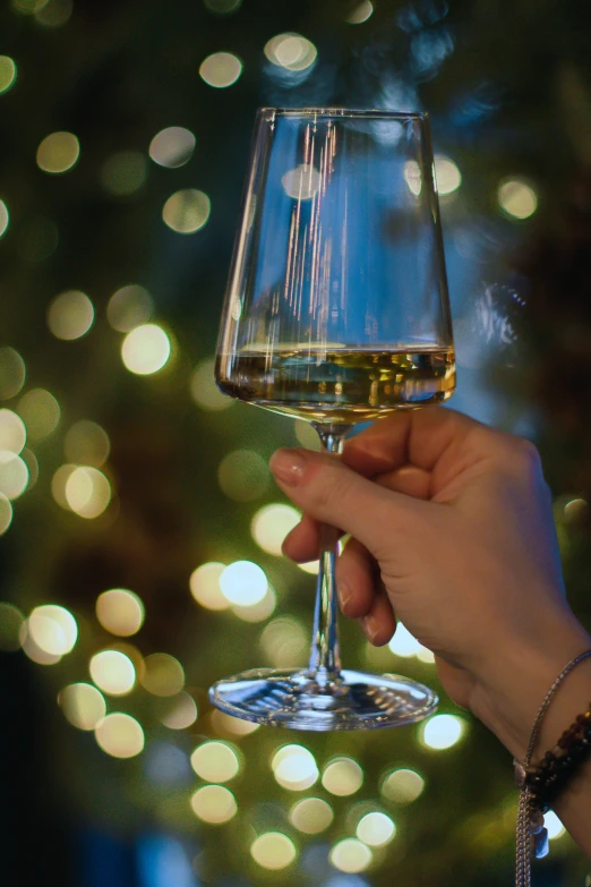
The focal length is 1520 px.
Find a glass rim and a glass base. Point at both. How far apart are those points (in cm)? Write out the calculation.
Glass rim: pixel (345, 113), depth ≈ 52.8 cm
Glass base: pixel (323, 700), depth ≈ 54.3 cm
Difference across the image ≈ 20.7 cm
Depth difference = 54.3 − 52.8 = 1.5 cm
Total distance = √(difference across the image² + depth difference²) = √(20.7² + 1.5²) = 20.8 cm
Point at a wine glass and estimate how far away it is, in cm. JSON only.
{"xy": [336, 348], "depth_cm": 51.2}
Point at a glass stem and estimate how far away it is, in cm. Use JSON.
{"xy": [327, 579], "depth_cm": 56.0}
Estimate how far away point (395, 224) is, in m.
0.53
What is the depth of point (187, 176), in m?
0.82
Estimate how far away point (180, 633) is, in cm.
82.6
